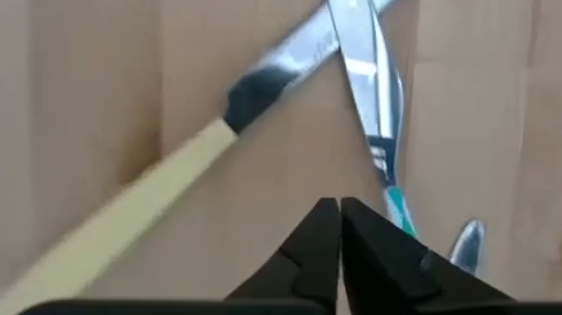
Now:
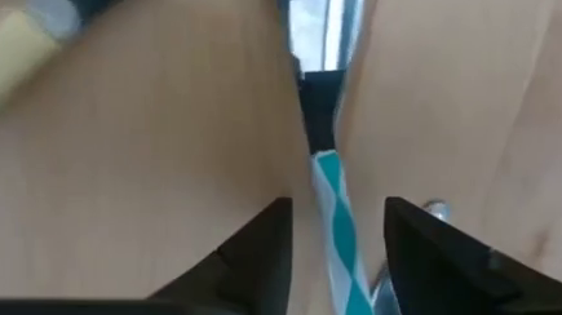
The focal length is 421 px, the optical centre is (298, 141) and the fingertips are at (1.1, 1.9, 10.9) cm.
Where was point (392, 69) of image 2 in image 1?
[427, 135]
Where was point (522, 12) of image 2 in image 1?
[507, 92]
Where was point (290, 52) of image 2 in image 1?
[362, 129]
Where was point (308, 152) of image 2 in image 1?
[382, 193]
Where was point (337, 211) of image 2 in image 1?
[404, 225]
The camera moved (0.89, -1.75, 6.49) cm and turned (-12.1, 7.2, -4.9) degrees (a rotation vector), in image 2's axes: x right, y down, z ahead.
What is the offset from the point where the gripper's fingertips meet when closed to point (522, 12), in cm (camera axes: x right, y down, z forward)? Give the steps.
In image 1: (507, 92)
Lens distortion: small
Corrected for the turn = (507, 92) rotated by (12.1, -7.2, 4.9) degrees = (459, 20)
Parallax in x = 459 - 522 = -63 px
Pixels from centre = 459 - 298 = 161 px
Depth = (focal length × move right - pixels from centre × move ahead) / parallax = (421 × 0.89 - 161 × 6.49) / (-63) = (374.69 - 1044.89) / (-63) = -670.2 / (-63) = 10.6 cm
Right of the camera = (x - centre x) × depth / focal length = (522 - 298) × 10.6 / 421 = 5.6 cm
Down from the camera = (y - centre y) × depth / focal length = (12 - 141) × 10.6 / 421 = -3.2 cm
From the fingertips = (right, down, depth) - fingertips = (5.6, -3.2, 10.6) - (1.1, 1.9, 10.9) = (4.5, -5.1, -0.3) cm
Would the fingertips close on that exact spot? no
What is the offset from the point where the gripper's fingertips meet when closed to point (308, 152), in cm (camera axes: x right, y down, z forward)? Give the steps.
In image 1: (382, 193)
Lens distortion: small
Corrected for the turn = (382, 193) rotated by (12.1, -7.2, 4.9) degrees = (327, 108)
Parallax in y = 108 - 152 = -44 px
Pixels from centre = 108 - 141 = -33 px
Depth = (focal length × move down - pixels from centre × move ahead) / parallax = (421 × (-1.75) - (-33) × 6.49) / (-44) = (-736.75 - (-214.17)) / (-44) = -522.58 / (-44) = 11.9 cm
Right of the camera = (x - centre x) × depth / focal length = (308 - 298) × 11.9 / 421 = 0.3 cm
Down from the camera = (y - centre y) × depth / focal length = (152 - 141) × 11.9 / 421 = 0.3 cm
From the fingertips = (right, down, depth) - fingertips = (0.3, 0.3, 11.9) - (1.1, 1.9, 10.9) = (-0.8, -1.6, 1.0) cm
Would the fingertips close on that exact spot? maybe
